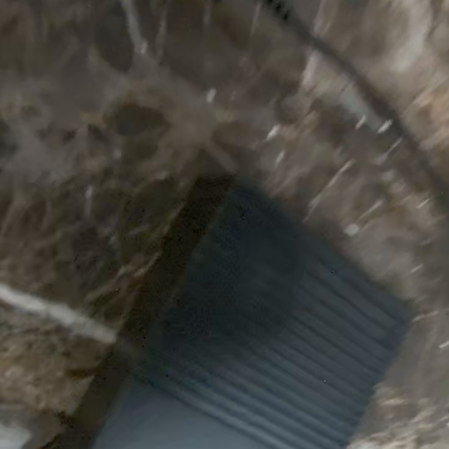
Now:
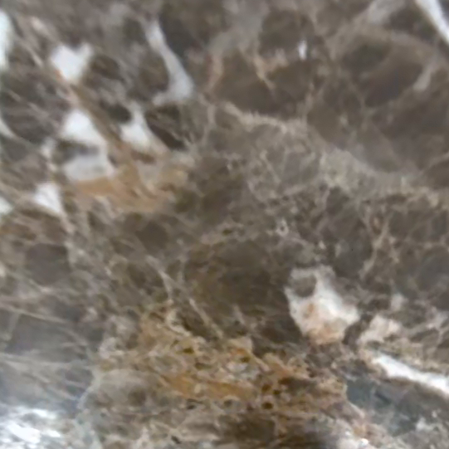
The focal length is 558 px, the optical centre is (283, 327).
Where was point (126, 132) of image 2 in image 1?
out of view
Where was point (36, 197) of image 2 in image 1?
out of view
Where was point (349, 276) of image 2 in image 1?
out of view
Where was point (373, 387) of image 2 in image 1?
out of view
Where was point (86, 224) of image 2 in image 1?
out of view
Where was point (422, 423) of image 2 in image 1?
out of view
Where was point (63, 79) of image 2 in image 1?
out of view
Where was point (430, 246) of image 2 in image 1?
out of view
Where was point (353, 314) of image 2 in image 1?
out of view
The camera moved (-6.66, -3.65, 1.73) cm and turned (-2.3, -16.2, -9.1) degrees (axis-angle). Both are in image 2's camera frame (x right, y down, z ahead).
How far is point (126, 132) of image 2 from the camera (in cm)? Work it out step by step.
In image 1: out of view, so can't triangulate
Depth ≈ 10.4 cm
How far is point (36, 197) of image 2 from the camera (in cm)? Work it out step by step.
In image 1: out of view, so can't triangulate
Depth ≈ 10.4 cm
